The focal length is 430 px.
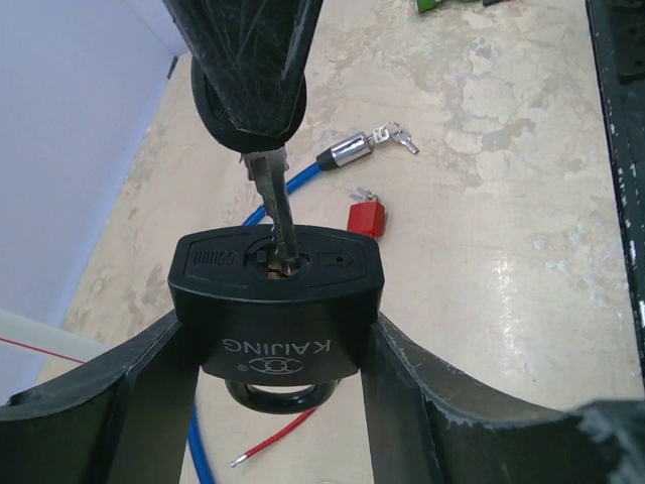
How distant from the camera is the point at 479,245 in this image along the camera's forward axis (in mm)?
373

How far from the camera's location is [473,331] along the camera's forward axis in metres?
0.34

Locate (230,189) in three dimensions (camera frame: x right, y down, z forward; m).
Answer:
(-0.127, -0.072, 0.588)

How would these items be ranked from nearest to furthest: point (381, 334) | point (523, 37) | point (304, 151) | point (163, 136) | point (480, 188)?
point (381, 334)
point (480, 188)
point (523, 37)
point (304, 151)
point (163, 136)

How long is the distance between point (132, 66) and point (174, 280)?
874mm

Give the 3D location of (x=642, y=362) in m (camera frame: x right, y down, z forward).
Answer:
(0.203, 0.076, 0.280)

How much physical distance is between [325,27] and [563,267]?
51.4 cm

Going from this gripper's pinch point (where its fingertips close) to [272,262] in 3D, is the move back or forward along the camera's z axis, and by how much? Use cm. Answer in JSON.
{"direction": "back", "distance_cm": 3.2}

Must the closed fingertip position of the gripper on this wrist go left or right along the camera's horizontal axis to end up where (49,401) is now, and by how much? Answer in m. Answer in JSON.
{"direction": "left", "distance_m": 0.030}

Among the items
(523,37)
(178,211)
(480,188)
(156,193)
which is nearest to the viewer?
(480,188)

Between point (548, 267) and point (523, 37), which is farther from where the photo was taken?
point (523, 37)

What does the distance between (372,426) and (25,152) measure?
73.6cm

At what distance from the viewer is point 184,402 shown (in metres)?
0.12

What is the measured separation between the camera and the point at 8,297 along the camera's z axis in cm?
61.3

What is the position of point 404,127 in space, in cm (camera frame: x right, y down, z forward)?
(9.0, -12.6, 48.1)

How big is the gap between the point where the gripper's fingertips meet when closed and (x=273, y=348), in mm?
32

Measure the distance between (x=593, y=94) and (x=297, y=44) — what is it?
39.5cm

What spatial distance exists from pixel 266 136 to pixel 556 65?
0.42m

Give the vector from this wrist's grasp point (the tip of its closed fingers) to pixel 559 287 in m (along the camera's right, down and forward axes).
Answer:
(0.190, 0.008, 0.178)

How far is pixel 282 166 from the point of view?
0.356 ft

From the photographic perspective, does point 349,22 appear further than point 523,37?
Yes

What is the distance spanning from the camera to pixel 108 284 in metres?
0.62

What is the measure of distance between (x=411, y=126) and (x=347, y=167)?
8.3 centimetres

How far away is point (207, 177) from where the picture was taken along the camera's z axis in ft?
2.06

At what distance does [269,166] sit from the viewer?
106 mm

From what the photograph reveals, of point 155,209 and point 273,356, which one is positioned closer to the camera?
point 273,356

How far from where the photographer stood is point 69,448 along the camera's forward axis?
0.194 feet
